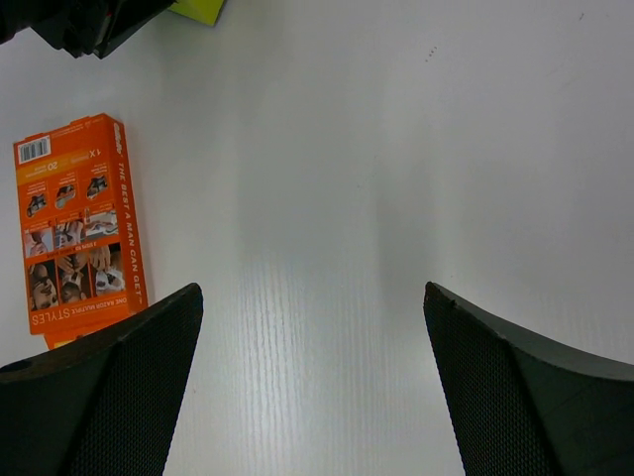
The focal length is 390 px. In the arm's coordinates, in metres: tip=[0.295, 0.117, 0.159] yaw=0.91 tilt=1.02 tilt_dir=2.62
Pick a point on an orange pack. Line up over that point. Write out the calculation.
Orange pack: pixel (77, 217)
Going straight down, the gripper lands at: (356, 292)
Offset right in the picture: about -0.229 m
Offset up in the picture: about 0.064 m
Picture right, in the arm's axes = (cos(yaw), sin(yaw)) = (cos(0.91), sin(0.91)) = (0.614, 0.790)
Picture up, in the arm's axes = (-sin(yaw), cos(yaw)) = (-0.790, 0.614)
Move = offset right * picture right + offset up * picture up = -0.229 * (0.614, 0.790) + 0.064 * (-0.790, 0.614) = (-0.191, -0.142) m
Goal = tip + move = (0.295, 0.117) + (-0.191, -0.142) = (0.104, -0.025) m
Distance to move = sqrt((-0.191)^2 + (-0.142)^2) = 0.238 m
Lined up before moving (within 0.02 m)? 0.238 >= 0.02, so no
